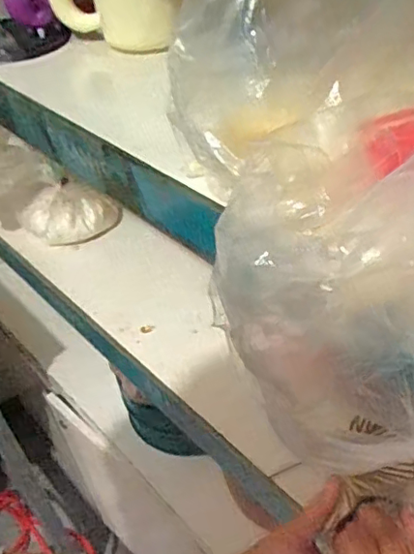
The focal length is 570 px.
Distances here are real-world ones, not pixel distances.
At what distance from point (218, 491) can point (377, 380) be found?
29.53 inches

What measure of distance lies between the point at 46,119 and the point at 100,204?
1.114 ft

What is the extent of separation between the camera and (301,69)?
0.300 metres

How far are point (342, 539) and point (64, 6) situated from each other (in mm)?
560

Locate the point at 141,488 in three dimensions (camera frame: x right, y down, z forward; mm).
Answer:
(-112, 361, 953)

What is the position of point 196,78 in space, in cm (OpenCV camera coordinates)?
(-0.5, -10.3, 31.1)

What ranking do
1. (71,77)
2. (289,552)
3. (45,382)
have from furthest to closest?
(45,382), (71,77), (289,552)

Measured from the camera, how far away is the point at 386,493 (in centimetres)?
40.1

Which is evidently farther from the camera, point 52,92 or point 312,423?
point 52,92

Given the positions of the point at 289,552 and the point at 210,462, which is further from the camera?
the point at 210,462

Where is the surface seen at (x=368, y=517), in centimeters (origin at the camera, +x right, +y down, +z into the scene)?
(11.1, 16.6, 37.3)

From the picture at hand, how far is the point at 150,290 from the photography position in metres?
0.885

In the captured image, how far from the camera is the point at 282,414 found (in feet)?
0.763

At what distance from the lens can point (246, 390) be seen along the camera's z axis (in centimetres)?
55.6

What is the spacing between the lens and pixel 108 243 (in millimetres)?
840

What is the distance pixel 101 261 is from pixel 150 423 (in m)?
0.254

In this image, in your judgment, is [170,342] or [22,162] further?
[22,162]

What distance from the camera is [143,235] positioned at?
845 mm

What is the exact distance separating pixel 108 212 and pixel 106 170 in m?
0.390

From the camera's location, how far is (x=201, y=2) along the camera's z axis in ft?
0.984

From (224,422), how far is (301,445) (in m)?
0.325

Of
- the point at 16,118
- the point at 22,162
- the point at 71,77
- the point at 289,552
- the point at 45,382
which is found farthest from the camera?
the point at 45,382

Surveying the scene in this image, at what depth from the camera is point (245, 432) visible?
0.537 metres
